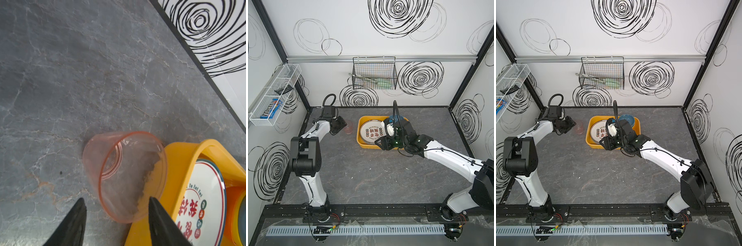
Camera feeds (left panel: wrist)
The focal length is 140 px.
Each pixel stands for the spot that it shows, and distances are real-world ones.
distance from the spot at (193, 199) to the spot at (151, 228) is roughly 212mm
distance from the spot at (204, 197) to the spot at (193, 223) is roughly 50mm
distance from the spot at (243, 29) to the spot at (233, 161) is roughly 221mm
